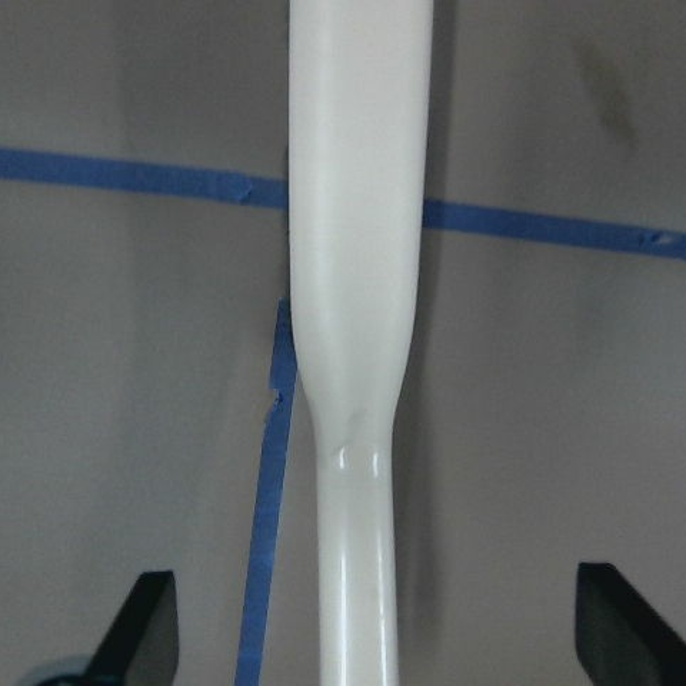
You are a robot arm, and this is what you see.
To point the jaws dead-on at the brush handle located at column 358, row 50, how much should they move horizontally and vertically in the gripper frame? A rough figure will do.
Left 1 mm; up 139 mm.

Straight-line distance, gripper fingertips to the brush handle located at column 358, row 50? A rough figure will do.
147 mm.

